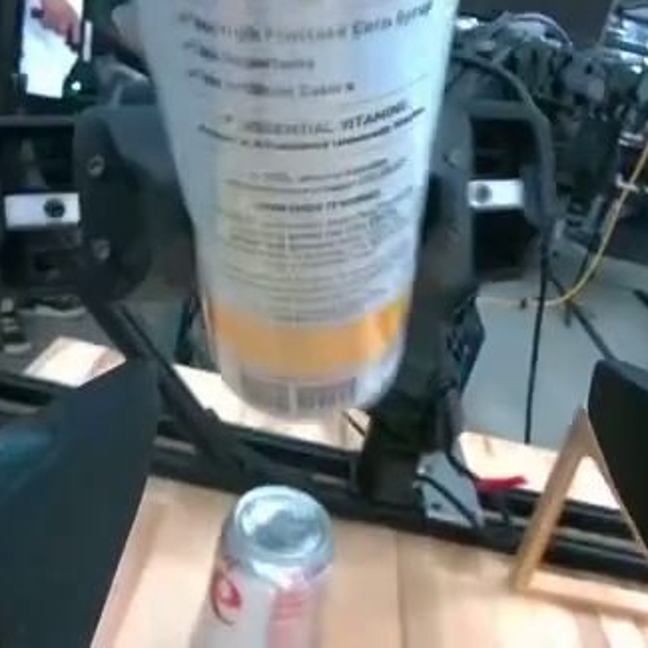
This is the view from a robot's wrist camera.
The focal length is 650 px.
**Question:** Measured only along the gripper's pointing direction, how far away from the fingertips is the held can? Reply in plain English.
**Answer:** The held can is 0.170 m ahead.

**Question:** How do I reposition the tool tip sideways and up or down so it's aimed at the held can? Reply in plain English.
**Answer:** It needs 0.038 m left and 0.191 m down.

